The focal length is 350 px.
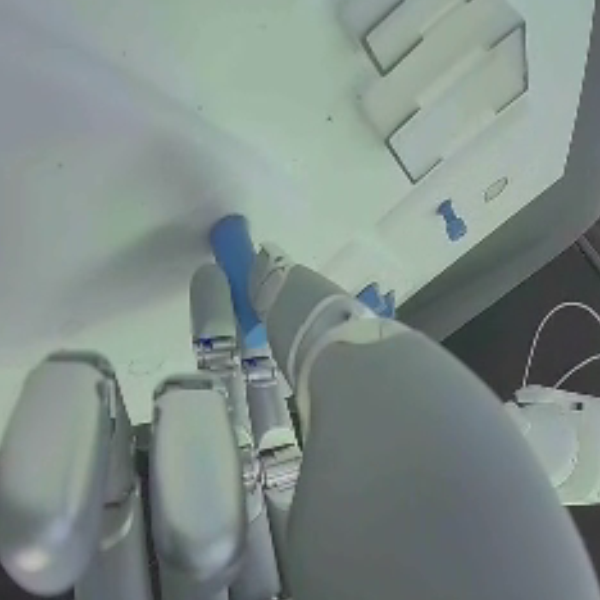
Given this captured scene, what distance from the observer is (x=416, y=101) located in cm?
12.3

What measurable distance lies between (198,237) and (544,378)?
2.485ft

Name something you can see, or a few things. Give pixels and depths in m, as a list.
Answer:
- peg (232, 252): 0.134 m

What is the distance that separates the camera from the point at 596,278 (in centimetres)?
58.2

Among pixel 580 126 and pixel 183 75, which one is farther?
pixel 580 126

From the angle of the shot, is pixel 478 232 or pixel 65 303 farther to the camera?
pixel 478 232

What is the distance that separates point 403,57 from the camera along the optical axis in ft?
0.365

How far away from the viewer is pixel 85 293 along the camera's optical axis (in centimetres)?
14.0

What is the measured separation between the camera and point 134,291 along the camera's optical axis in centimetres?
15.6

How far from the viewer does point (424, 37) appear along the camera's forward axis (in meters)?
0.107

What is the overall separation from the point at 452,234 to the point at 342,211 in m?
0.079

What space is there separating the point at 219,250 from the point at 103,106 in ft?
0.197

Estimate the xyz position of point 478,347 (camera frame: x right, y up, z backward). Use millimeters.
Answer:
(385, -72, -689)

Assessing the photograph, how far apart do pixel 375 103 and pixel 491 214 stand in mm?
196

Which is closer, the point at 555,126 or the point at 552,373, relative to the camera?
the point at 555,126

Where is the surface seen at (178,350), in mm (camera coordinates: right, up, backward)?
(-80, -24, -221)

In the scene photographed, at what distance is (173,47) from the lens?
0.300ft

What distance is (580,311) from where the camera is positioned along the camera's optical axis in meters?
0.594
